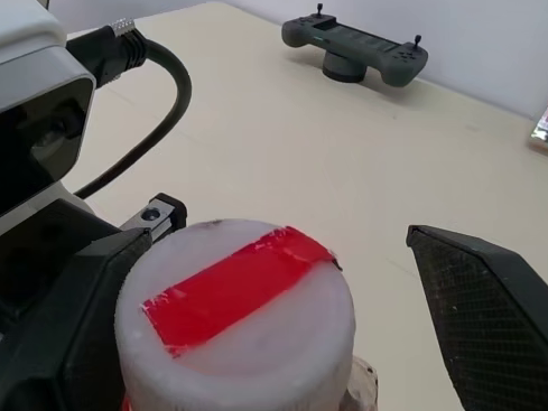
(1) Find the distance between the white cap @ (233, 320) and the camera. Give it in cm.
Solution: Around 7.1 cm.
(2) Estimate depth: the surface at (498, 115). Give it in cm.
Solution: Maybe 61.2 cm.
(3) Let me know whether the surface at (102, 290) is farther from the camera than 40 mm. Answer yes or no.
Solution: Yes
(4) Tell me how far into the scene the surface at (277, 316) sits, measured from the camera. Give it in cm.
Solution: About 7.3 cm from the camera.
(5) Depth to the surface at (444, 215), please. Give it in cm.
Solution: Approximately 43.1 cm.
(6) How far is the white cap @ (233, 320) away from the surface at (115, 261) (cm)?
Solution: It's about 2.7 cm.
